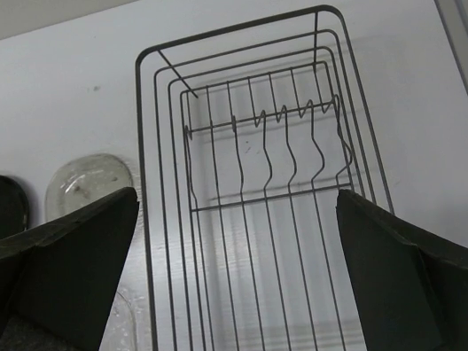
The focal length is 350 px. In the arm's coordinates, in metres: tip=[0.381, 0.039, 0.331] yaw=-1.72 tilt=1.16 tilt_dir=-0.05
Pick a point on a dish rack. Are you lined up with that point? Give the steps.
Dish rack: at (255, 105)
Going straight down, the gripper lands at: (299, 232)
Offset right in the image ≈ -0.055 m
Offset up in the image ≈ 0.177 m
Image right, in the arm's axes = (cos(yaw), sin(yaw)) = (cos(-1.72), sin(-1.72)) = (-0.149, -0.989)
Image up, in the arm's axes = (-sin(yaw), cos(yaw)) = (0.989, -0.149)
Move = offset right × image right + offset up × image up = -0.055 × (-0.149, -0.989) + 0.177 × (0.989, -0.149) = (0.183, 0.028) m
Target = tip + move = (0.381, 0.039) + (0.183, 0.028) = (0.564, 0.067) m
Length of the move = √(0.183² + 0.028²) = 0.185 m
Lined up (within 0.02 m)? 0.185 ≥ 0.02, so no
